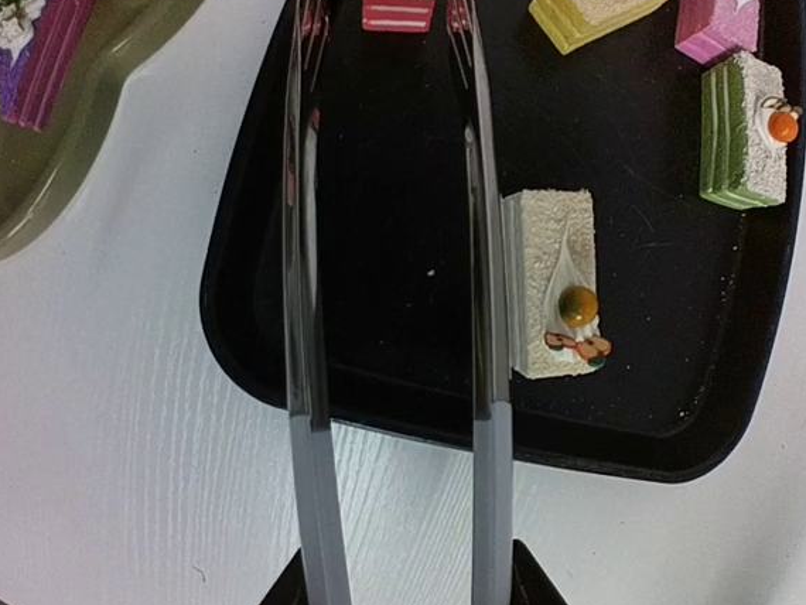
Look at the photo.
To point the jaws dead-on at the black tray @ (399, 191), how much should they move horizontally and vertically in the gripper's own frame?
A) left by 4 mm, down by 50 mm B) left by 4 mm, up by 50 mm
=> B) left by 4 mm, up by 50 mm
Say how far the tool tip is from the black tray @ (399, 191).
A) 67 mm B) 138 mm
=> B) 138 mm
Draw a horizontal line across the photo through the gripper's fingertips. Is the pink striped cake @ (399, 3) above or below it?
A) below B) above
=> B) above
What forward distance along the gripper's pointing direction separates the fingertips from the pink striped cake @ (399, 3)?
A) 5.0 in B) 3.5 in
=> A) 5.0 in
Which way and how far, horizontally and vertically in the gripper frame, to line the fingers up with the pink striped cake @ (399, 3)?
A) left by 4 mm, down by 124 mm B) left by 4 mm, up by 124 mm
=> B) left by 4 mm, up by 124 mm
